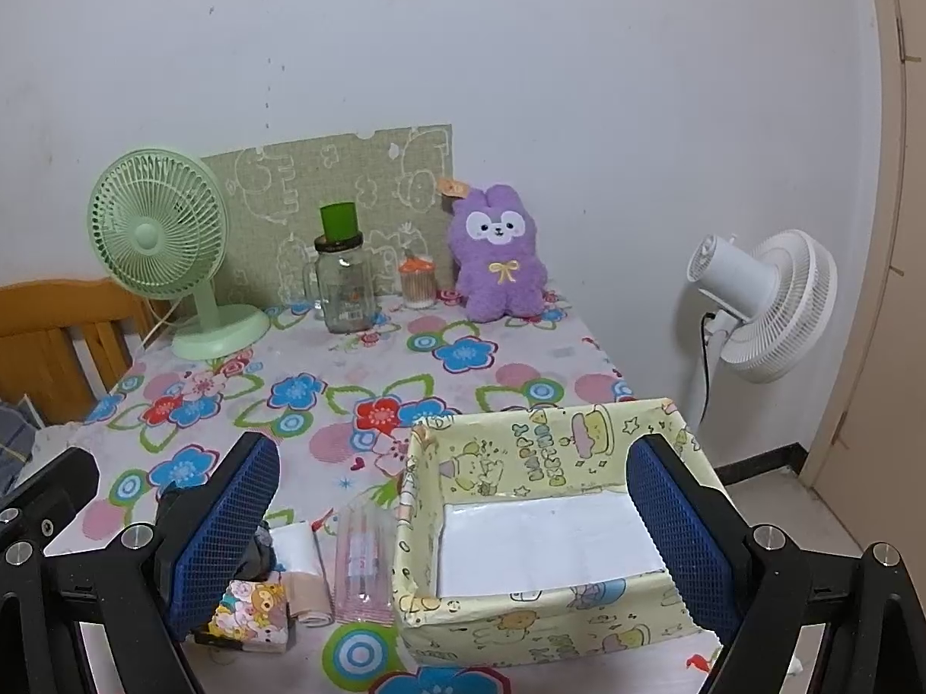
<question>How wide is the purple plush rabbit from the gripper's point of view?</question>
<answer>~4.7 inches</answer>
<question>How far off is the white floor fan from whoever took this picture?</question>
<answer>~25.9 inches</answer>
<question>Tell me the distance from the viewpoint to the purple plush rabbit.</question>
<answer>~27.1 inches</answer>
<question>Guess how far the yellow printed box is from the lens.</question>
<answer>~13.1 inches</answer>
